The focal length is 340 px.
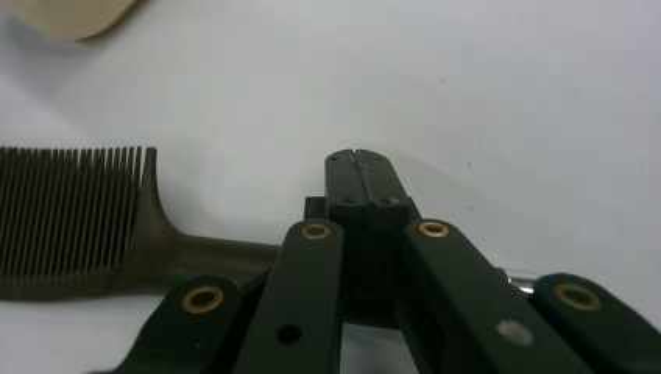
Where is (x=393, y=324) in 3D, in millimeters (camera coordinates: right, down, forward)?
(16, 36, 87)

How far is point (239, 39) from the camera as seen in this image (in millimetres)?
146

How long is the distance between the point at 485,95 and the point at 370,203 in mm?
74

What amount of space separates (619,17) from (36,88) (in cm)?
24.1

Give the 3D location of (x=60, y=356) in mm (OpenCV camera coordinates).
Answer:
(-86, 54, 107)

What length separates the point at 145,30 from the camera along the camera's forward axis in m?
0.15

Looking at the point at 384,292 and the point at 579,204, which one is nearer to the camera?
the point at 384,292

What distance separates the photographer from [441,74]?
0.418 feet

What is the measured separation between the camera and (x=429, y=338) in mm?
66

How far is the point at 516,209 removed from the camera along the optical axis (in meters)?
0.11

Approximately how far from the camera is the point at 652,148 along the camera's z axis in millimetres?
108

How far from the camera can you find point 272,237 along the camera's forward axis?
0.11 meters

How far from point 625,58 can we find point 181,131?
16.6 centimetres

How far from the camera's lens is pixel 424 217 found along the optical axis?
10.9 cm

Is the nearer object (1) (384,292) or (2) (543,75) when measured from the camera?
(1) (384,292)

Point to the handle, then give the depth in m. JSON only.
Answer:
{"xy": [217, 261], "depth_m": 0.096}

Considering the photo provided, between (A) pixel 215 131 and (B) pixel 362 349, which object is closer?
(B) pixel 362 349

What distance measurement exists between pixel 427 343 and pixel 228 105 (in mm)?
110
